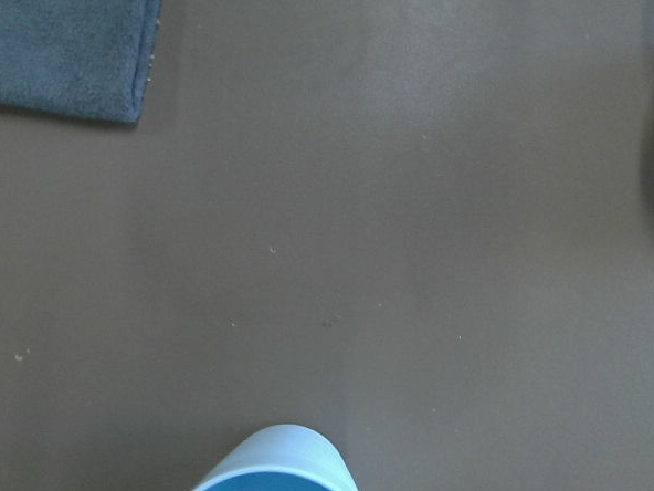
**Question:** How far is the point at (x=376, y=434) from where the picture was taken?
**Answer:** about 242 millimeters

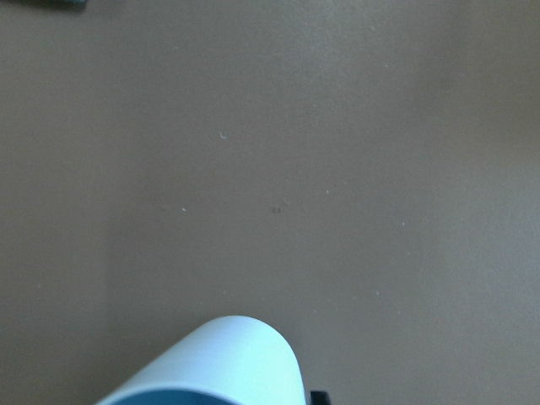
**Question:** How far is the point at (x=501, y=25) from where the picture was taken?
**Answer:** about 199 millimeters

